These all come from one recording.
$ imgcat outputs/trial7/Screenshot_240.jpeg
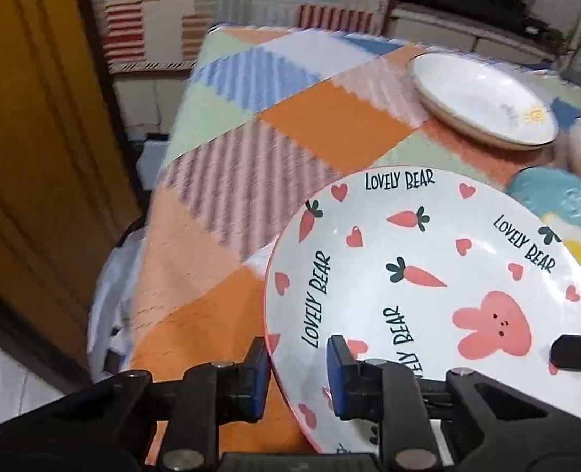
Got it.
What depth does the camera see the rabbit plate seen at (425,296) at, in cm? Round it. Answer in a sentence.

The depth is 20 centimeters.

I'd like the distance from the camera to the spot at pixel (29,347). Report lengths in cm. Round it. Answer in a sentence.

It's 33 centimeters away.

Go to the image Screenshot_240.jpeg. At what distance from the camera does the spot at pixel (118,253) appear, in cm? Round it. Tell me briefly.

Close to 60 centimeters.

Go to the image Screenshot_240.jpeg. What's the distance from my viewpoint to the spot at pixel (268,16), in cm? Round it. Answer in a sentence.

The spot at pixel (268,16) sits about 116 centimeters away.

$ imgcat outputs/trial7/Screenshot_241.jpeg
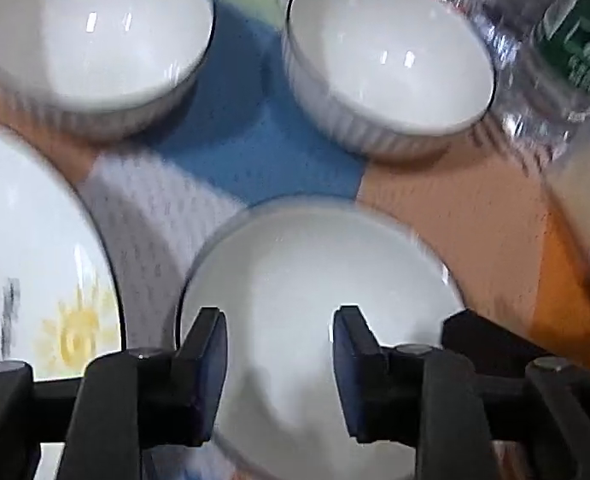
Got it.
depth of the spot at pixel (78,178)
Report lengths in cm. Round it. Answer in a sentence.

I'd estimate 30 centimeters.

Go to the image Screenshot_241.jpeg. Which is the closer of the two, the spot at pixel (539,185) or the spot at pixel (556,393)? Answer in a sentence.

The spot at pixel (556,393) is nearer.

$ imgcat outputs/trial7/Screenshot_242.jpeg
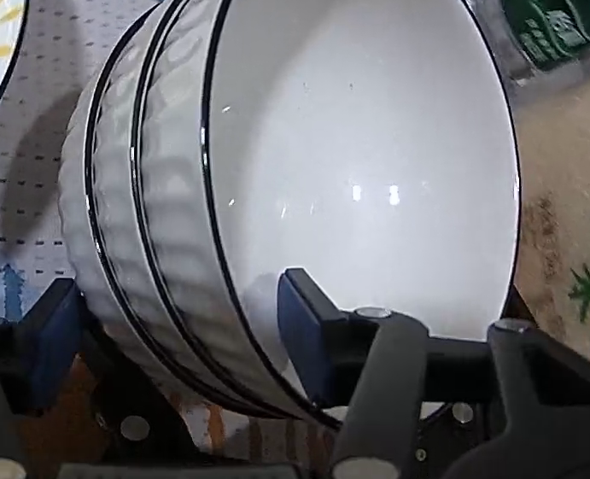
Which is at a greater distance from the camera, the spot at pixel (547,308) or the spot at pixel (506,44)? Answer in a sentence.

My answer is the spot at pixel (506,44).

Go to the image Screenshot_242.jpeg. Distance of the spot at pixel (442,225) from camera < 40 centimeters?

Yes.

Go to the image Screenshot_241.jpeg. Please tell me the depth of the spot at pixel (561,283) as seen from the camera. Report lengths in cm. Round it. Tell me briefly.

36 centimeters, roughly.

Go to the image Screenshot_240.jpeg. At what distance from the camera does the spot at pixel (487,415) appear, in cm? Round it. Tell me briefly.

About 7 centimeters from the camera.

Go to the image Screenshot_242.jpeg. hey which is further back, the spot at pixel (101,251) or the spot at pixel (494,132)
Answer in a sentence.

The spot at pixel (494,132) is further.

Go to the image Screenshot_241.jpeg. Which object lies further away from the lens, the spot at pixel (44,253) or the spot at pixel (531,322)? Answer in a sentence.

The spot at pixel (531,322) is farther.

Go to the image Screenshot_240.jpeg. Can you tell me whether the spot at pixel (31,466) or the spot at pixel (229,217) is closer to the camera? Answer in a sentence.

That's the spot at pixel (31,466).

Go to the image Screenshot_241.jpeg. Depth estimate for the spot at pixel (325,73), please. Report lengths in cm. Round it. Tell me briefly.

36 centimeters from the camera.

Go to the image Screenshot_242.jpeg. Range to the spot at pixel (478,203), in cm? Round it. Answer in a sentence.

I'd estimate 20 centimeters.

